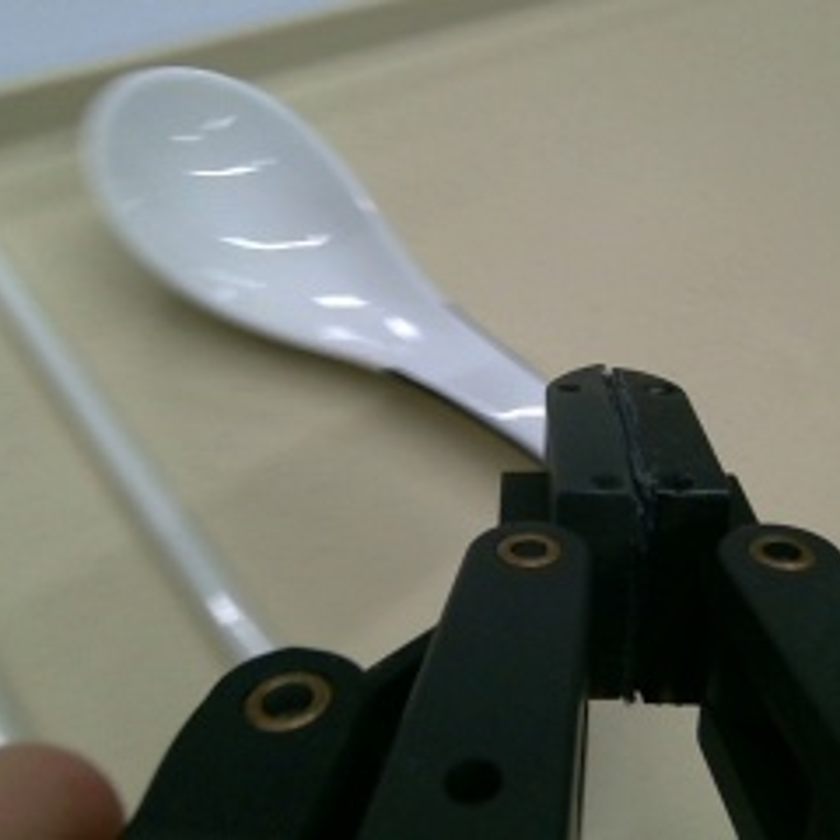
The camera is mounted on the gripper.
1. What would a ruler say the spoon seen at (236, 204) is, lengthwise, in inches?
3.4in.
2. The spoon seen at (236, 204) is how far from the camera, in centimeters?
14.5cm.
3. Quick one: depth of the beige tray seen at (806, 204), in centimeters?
20.6cm.
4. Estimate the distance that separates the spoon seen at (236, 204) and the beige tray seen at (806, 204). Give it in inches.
5.7in.
